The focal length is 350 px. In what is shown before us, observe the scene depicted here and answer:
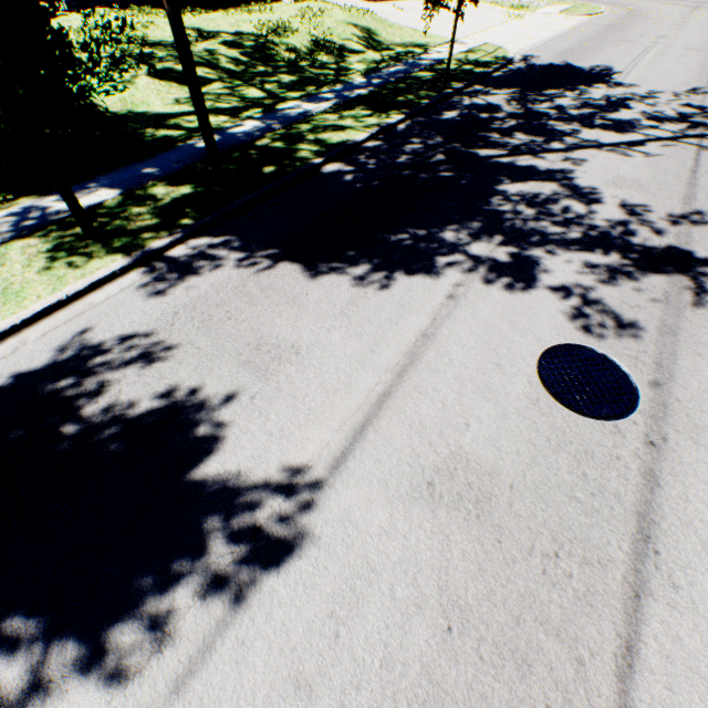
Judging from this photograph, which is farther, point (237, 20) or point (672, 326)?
point (237, 20)

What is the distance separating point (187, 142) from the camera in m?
8.60

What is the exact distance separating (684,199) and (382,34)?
51.5 ft

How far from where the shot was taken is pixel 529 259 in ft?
19.1

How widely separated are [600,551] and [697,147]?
11.0m

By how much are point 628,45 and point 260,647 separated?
25166mm

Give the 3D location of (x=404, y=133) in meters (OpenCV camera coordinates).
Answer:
(1.33, -5.84, 9.37)

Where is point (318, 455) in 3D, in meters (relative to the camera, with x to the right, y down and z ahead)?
(-0.37, 1.05, 3.67)

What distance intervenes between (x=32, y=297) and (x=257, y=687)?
5603mm

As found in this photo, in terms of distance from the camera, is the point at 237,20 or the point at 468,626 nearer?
the point at 468,626

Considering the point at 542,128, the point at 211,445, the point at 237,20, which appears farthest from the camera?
the point at 237,20

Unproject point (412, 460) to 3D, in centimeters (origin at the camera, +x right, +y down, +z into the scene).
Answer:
(60, 110, 364)

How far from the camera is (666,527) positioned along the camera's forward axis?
3.25m

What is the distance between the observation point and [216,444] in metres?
3.74

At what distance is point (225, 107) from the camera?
34.0 feet

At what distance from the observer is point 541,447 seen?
3742mm

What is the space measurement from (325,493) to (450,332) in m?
2.65

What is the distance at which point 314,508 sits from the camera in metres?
3.34

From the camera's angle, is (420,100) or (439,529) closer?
(439,529)

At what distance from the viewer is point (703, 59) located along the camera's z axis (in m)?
14.8

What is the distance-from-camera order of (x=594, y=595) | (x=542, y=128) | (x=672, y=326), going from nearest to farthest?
(x=594, y=595) → (x=672, y=326) → (x=542, y=128)

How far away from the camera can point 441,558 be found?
122 inches

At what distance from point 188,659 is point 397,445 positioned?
242 cm
